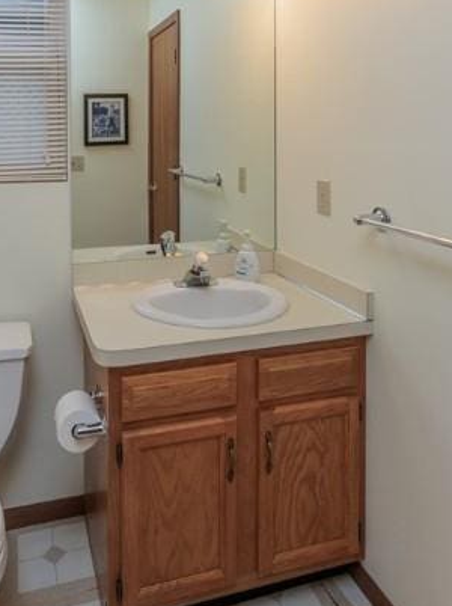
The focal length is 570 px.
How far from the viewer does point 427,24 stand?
139 cm

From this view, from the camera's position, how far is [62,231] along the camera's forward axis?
78.7 inches

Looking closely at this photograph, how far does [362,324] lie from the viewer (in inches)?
70.3

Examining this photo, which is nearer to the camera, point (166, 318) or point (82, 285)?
point (166, 318)

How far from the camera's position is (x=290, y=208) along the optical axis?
7.19 feet

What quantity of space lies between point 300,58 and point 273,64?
0.21 meters

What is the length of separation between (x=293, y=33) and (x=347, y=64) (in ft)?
1.35

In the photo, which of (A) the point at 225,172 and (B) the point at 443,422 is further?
(A) the point at 225,172

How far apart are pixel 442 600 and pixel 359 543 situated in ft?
1.12

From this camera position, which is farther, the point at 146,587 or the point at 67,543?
the point at 67,543

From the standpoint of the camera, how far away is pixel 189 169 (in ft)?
7.12

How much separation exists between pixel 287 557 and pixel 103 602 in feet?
1.87

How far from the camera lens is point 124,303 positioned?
6.24 ft

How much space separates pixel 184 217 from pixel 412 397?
1.03 meters

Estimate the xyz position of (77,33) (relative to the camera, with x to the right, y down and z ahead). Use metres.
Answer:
(-0.53, -0.96, 1.86)

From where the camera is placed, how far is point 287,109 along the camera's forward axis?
2127mm

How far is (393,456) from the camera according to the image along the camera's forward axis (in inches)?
70.0

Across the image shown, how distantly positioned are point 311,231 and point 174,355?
77cm

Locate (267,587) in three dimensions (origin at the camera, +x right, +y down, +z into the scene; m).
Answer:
(0.12, 0.85, 1.96)

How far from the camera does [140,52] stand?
196 cm

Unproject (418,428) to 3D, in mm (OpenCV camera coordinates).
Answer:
(507, 319, 1661)
